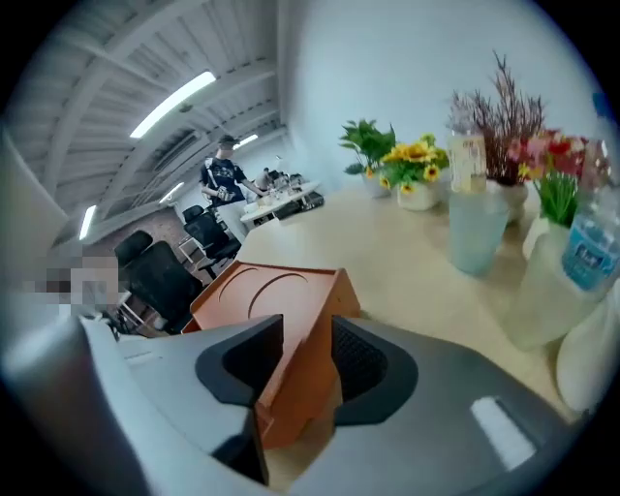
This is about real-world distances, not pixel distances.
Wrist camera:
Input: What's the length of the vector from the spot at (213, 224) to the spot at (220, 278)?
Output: Around 88.7 inches
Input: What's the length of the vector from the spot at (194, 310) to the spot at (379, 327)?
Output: Around 11.6 inches
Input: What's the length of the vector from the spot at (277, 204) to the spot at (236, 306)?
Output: Around 45.5 inches
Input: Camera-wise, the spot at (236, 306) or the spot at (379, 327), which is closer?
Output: The spot at (379, 327)
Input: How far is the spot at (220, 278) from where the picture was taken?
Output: Around 10.2 inches
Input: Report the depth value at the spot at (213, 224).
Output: Around 79.7 inches
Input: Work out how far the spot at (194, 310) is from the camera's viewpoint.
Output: Around 8.3 inches
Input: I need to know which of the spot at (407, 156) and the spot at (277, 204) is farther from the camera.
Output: The spot at (277, 204)
